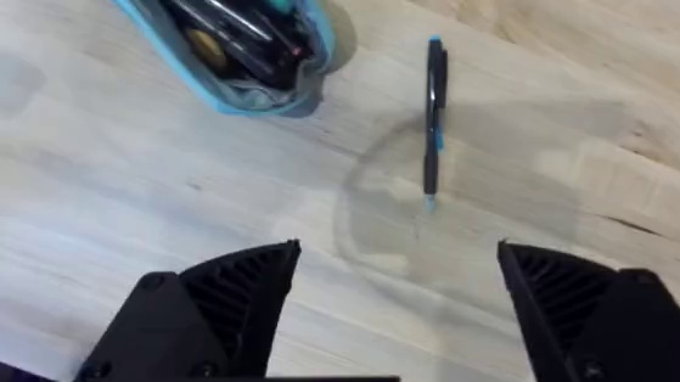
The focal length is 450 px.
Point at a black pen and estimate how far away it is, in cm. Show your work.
Pixel: (433, 112)
Endpoints: (432, 205), (438, 38)
Span in the image = √((438 - 432)² + (205 - 38)²) = 167 px
Physical span ≈ 13.9 cm
Distance from the camera = focal length · physical span / span in the image = 450 · 13.9 / 167 = 37.5 cm
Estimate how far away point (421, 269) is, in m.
0.41
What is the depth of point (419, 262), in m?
0.41
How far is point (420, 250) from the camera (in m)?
0.40
